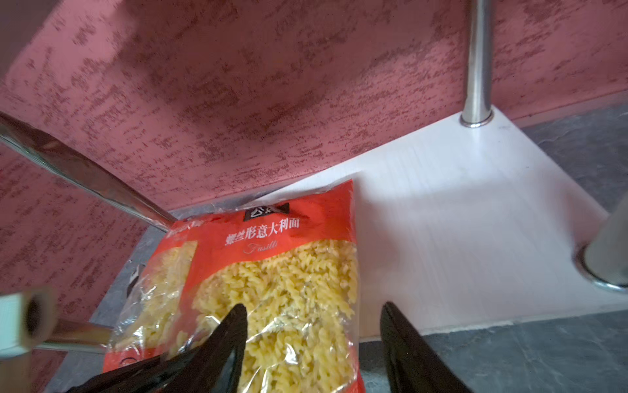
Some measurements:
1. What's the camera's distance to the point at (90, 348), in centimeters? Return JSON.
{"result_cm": 24.8}
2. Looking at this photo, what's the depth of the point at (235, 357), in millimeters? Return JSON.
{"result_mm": 84}
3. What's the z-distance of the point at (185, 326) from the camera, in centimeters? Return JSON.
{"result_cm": 17.4}
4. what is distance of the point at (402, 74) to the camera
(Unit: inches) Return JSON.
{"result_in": 11.3}
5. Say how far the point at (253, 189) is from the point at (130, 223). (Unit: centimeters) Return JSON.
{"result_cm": 48.4}
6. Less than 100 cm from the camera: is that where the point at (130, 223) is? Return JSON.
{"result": true}
